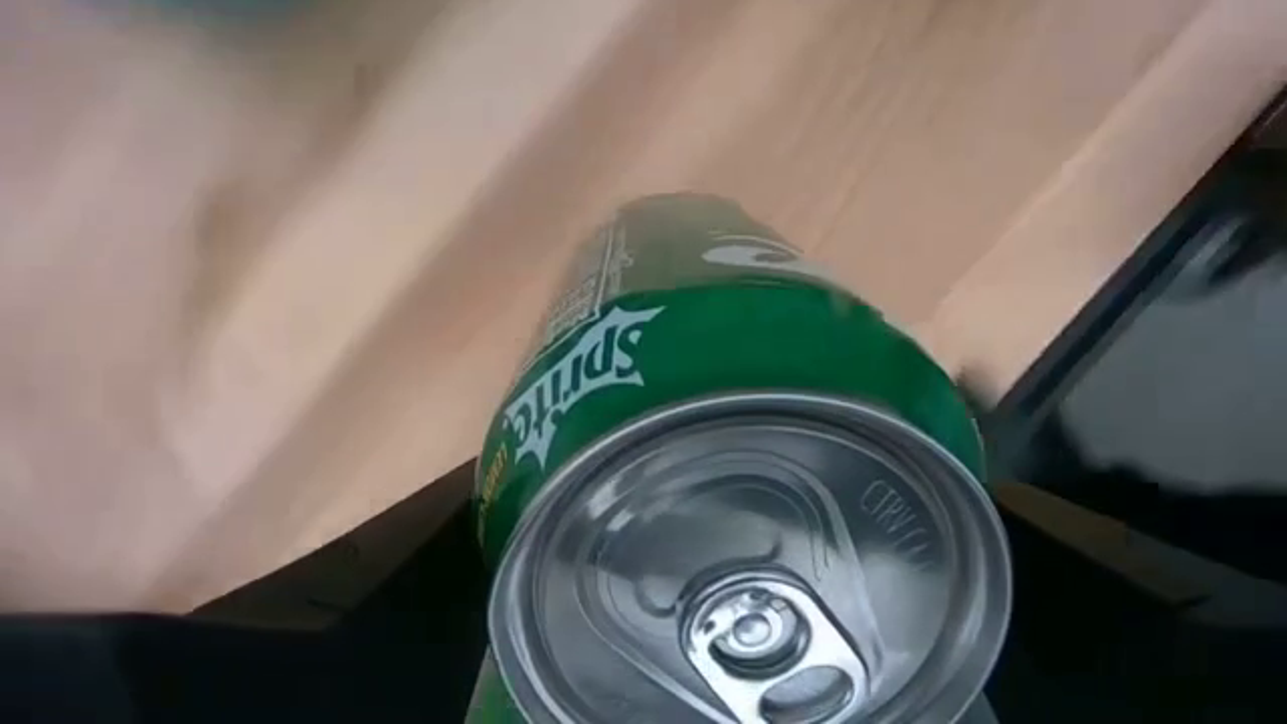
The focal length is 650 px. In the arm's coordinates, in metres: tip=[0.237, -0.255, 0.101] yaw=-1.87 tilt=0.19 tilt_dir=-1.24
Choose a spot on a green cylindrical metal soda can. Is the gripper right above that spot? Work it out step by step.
Green cylindrical metal soda can: at (734, 501)
Going straight down, the gripper lands at: (709, 482)
Offset right in the picture ≈ -0.007 m, after correcting for the viewing angle (in raw pixels, the point is right of the landing spot)
Offset up in the picture ≈ 0.015 m, after correcting for the viewing angle (in raw pixels, the point is below the landing spot)
Picture right, in the arm's axes = (cos(yaw), sin(yaw)) = (cos(-1.87), sin(-1.87)) = (-0.295, -0.956)
Picture up, in the arm's axes = (-sin(yaw), cos(yaw)) = (0.956, -0.295)
Move = offset right · picture right + offset up · picture up = -0.007 · (-0.295, -0.956) + 0.015 · (0.956, -0.295) = (0.016, 0.002) m
Goal = tip + move = (0.237, -0.255) + (0.016, 0.002) = (0.253, -0.253) m
Length of the move = √(0.016² + 0.002²) = 0.016 m
Lined up (within 0.02 m)? 0.016 < 0.02, so yes
